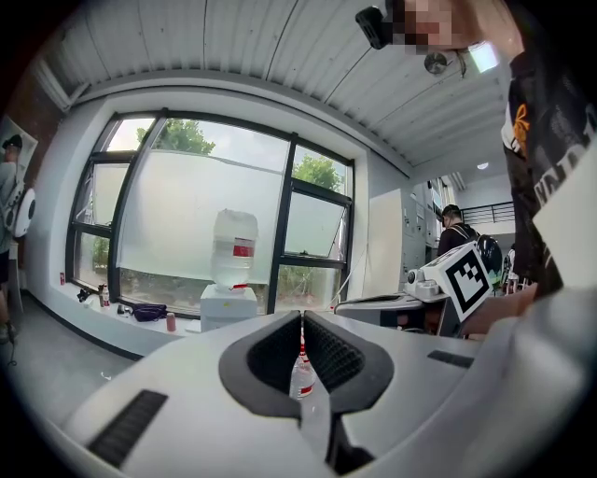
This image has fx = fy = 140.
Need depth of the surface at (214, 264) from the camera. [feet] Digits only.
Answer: 2.3
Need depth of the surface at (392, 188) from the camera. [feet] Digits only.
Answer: 6.0
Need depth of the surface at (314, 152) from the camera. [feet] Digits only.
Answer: 5.6
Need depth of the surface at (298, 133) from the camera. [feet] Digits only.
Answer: 5.1
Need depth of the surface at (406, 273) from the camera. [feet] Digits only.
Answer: 3.7
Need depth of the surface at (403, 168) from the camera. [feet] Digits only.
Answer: 6.2
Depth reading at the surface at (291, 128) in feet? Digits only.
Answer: 4.8
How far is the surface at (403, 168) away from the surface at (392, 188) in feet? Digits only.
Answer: 1.8
